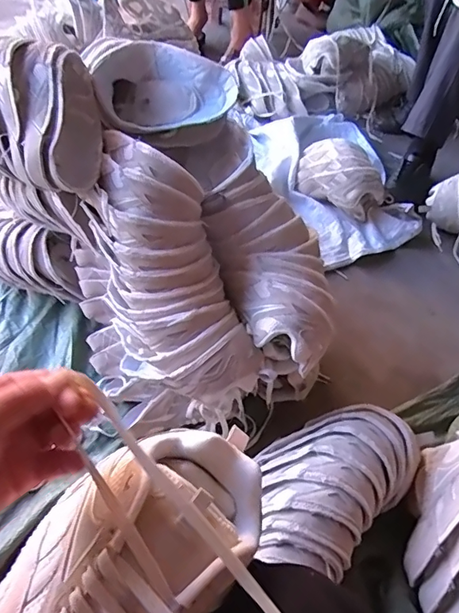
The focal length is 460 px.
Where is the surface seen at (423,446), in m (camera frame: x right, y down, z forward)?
(0.320, 0.231, 0.759)

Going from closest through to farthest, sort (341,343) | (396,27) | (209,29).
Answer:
(341,343)
(396,27)
(209,29)

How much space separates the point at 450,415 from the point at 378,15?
1707 millimetres

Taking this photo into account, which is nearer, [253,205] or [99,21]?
[253,205]

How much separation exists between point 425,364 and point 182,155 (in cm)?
62.5

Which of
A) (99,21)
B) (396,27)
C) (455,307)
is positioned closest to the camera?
(455,307)

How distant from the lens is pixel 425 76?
4.146ft

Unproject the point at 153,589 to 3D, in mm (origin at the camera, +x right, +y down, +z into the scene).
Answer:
(-45, 167, 273)

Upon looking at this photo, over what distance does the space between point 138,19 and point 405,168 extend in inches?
38.24

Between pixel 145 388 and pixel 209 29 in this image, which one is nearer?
pixel 145 388

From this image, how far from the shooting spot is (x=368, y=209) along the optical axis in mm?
1241

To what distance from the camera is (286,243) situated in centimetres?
72.2

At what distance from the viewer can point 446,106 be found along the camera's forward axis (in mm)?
1215

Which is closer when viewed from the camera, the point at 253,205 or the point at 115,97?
the point at 253,205

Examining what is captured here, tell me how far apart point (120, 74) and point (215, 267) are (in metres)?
0.405

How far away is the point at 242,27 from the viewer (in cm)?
178.4

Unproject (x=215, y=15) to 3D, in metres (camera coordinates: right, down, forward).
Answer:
(-0.062, -1.337, 2.122)

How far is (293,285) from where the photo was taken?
0.672m

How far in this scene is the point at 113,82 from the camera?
817 mm

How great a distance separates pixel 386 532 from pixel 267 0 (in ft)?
6.425

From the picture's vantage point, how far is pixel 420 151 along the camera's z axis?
127.2 centimetres

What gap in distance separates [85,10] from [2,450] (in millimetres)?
1480

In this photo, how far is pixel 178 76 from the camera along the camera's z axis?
2.603 ft
